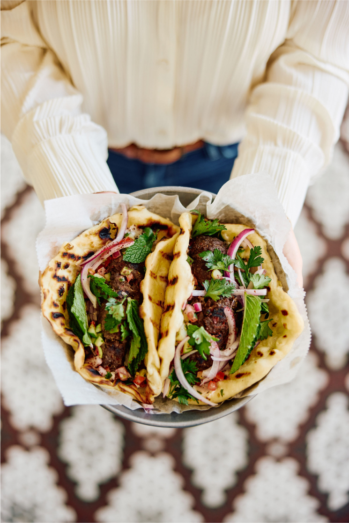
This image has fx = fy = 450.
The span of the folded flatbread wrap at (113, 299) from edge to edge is 11.3 cm.
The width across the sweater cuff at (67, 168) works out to 8.4 cm.
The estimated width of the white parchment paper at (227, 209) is 25.6 cm.
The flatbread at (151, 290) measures 11.6 cm across.
